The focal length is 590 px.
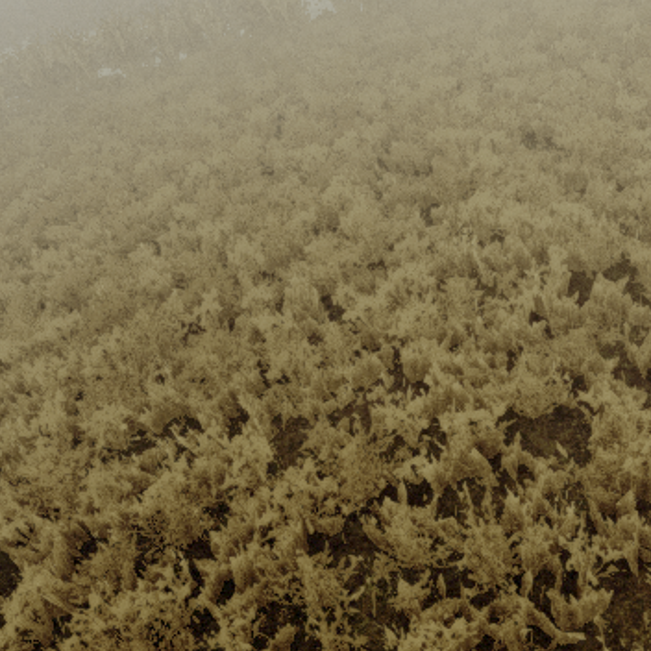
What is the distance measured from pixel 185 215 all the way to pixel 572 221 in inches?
220

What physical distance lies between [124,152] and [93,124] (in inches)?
127

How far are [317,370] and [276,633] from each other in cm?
221

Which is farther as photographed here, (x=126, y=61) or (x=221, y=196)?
(x=126, y=61)

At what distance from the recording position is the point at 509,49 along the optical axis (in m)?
10.7

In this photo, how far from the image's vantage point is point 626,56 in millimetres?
9328

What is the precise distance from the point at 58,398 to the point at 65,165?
7.46 meters

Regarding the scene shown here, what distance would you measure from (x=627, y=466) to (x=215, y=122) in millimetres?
10662

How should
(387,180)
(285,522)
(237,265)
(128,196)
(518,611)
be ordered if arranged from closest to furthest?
1. (518,611)
2. (285,522)
3. (237,265)
4. (387,180)
5. (128,196)

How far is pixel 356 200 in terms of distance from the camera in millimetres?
7914

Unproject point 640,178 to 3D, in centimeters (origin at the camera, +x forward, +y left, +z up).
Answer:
(690, -387, 182)

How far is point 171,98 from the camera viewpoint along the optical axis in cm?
1382

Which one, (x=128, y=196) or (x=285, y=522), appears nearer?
(x=285, y=522)

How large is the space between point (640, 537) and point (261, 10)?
704 inches

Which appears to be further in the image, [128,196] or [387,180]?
[128,196]

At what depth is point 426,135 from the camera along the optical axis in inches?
359

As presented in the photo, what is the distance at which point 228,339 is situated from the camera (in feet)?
21.9

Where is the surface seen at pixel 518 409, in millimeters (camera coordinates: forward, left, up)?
(5211, -1675, -683)

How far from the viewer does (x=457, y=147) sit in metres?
8.48

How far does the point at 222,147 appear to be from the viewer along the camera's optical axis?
34.6 ft

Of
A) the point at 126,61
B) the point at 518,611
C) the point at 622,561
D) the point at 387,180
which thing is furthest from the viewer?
the point at 126,61

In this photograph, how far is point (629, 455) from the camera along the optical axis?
13.4 feet
